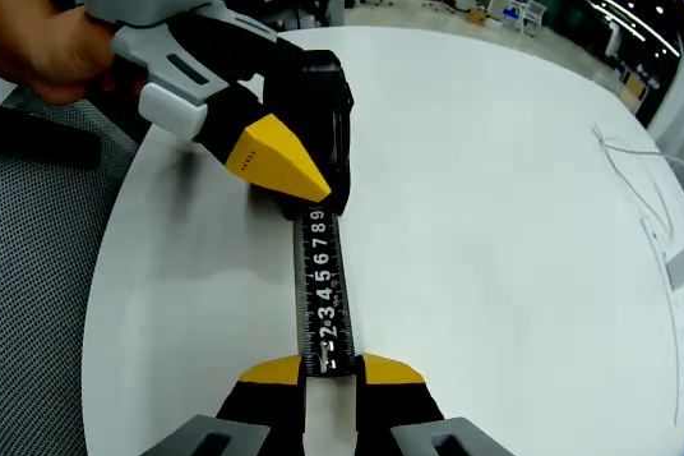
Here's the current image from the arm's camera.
the tape measure physical width (meters) ... 0.023
